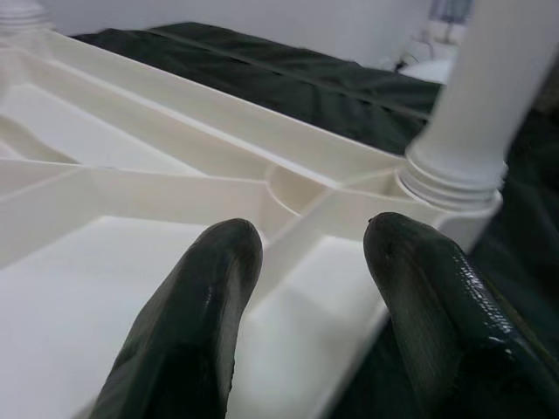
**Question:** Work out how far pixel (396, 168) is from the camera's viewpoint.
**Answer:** 0.193 meters

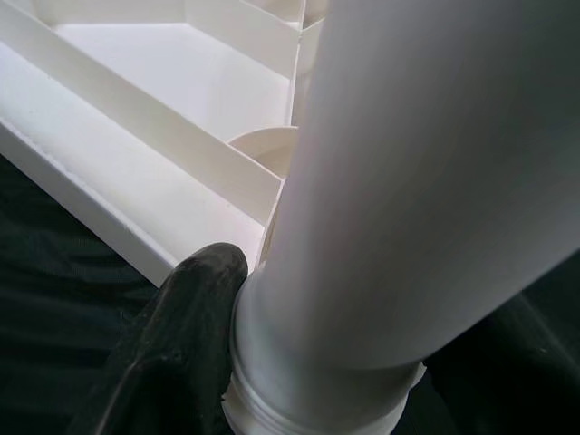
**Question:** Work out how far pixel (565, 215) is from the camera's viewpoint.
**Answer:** 0.048 meters

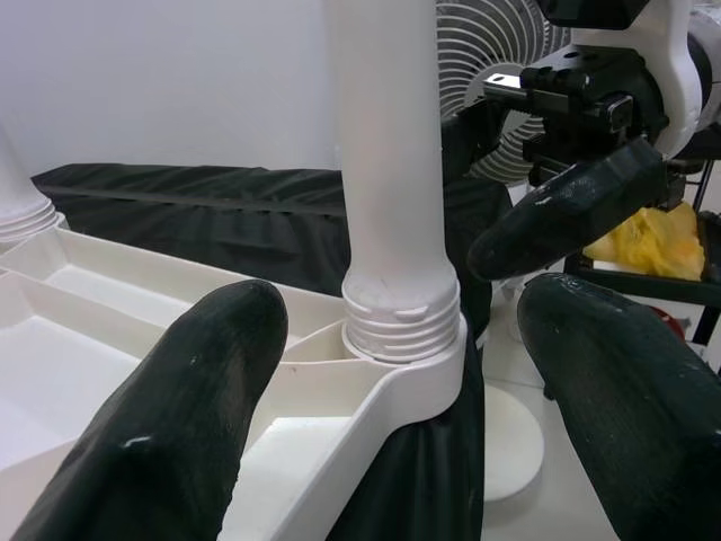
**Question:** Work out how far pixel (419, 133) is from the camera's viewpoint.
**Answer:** 0.168 meters

